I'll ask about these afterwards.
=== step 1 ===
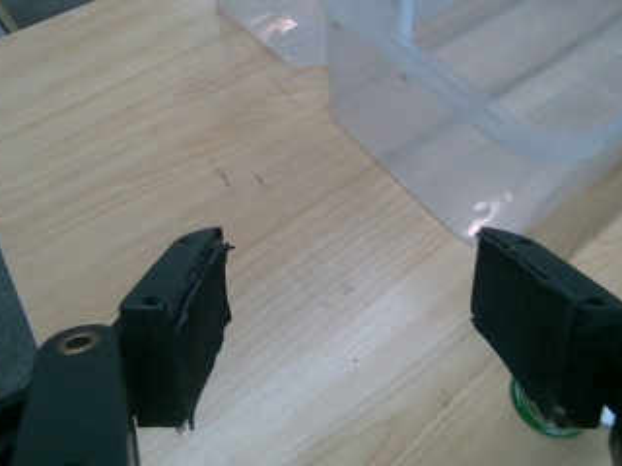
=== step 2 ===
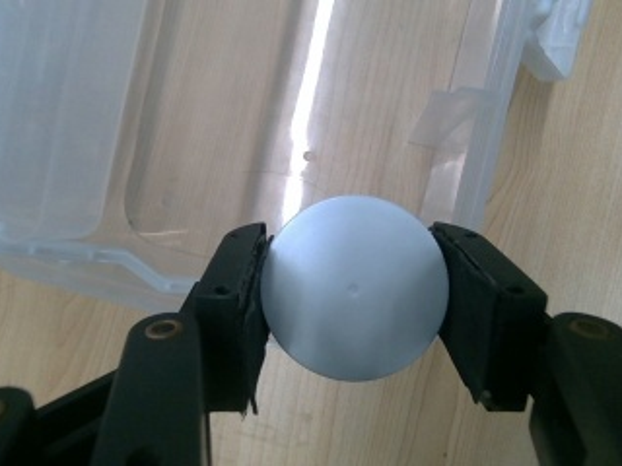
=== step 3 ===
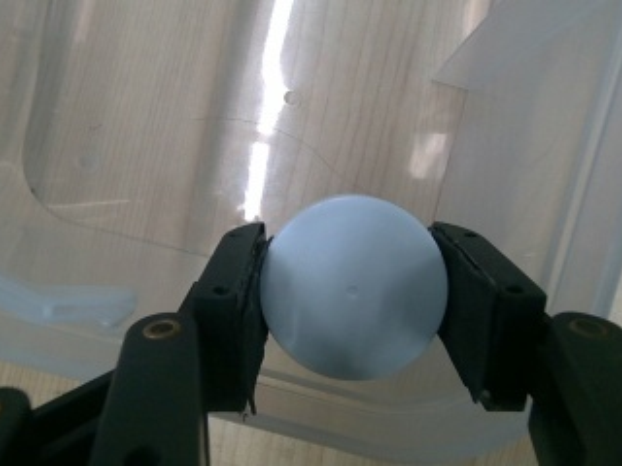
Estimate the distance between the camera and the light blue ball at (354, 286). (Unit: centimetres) That's 8.0 cm.
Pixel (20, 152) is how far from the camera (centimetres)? 17.7 cm from the camera.
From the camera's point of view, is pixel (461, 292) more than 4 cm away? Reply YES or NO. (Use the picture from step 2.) YES
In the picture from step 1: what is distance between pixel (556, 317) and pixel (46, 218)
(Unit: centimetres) approx 31.3 cm
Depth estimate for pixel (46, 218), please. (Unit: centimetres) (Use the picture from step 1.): Roughly 28.8 cm.
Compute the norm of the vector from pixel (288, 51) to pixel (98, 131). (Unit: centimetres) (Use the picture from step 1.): Roughly 17.2 cm.
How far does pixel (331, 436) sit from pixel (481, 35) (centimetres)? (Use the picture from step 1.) It's about 34.6 cm.
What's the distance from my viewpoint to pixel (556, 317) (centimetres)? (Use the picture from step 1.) Close to 7.3 cm.
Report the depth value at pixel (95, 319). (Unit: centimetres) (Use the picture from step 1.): Maybe 24.9 cm.
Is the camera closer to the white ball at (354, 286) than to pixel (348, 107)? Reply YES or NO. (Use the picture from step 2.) YES
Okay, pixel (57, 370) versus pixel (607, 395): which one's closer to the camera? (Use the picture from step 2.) Pretty sure it's pixel (607, 395).
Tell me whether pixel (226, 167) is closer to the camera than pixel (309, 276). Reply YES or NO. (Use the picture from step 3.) NO
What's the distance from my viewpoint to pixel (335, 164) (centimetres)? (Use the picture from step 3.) Its depth is about 17.4 cm.
